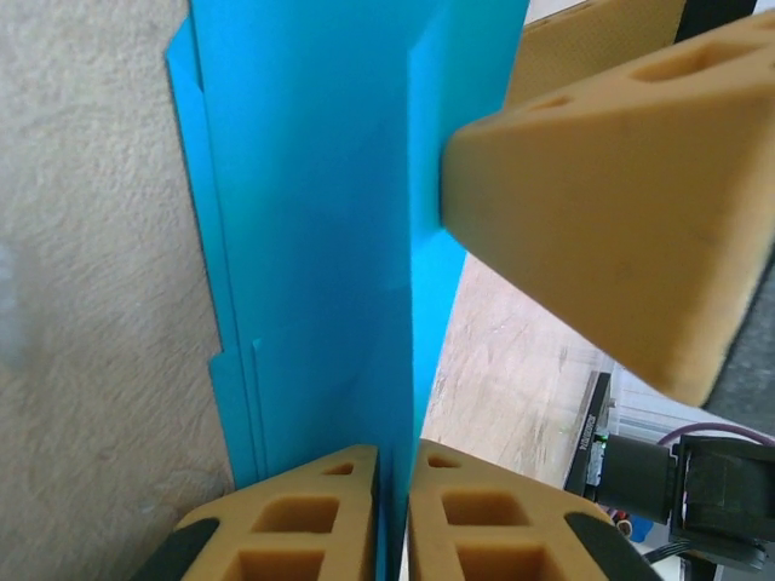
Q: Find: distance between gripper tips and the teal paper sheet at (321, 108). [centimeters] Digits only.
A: 6.6
